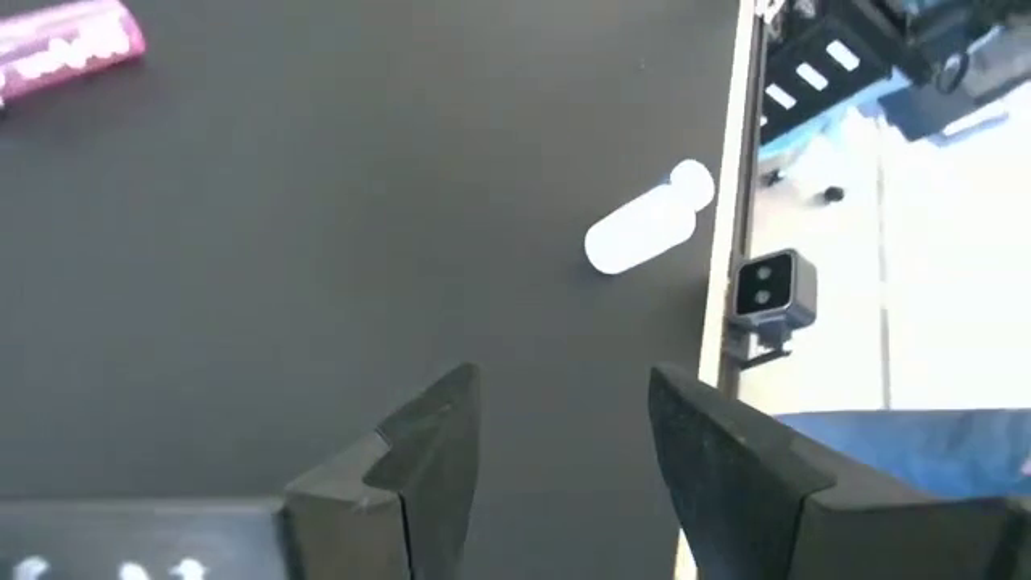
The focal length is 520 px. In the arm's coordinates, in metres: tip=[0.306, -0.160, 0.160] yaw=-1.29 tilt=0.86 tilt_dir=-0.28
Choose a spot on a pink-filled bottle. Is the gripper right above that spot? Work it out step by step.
Pink-filled bottle: at (66, 41)
Spot straight below the gripper: (364, 437)
Error right in the image ≈ -0.135 m
Error up in the image ≈ 0.142 m
Image right, in the arm's axes = (cos(yaw), sin(yaw)) = (cos(-1.29), sin(-1.29)) = (0.277, -0.961)
Image up, in the arm's axes = (-sin(yaw), cos(yaw)) = (0.961, 0.277)
Move = error right * image right + error up * image up = -0.135 * (0.277, -0.961) + 0.142 * (0.961, 0.277) = (0.099, 0.169) m
New position = tip + move = (0.306, -0.160) + (0.099, 0.169) = (0.405, 0.009) m
Distance to move = sqrt(0.099^2 + 0.169^2) = 0.196 m
Lined up (within 0.02 m)? 0.196 >= 0.02, so no
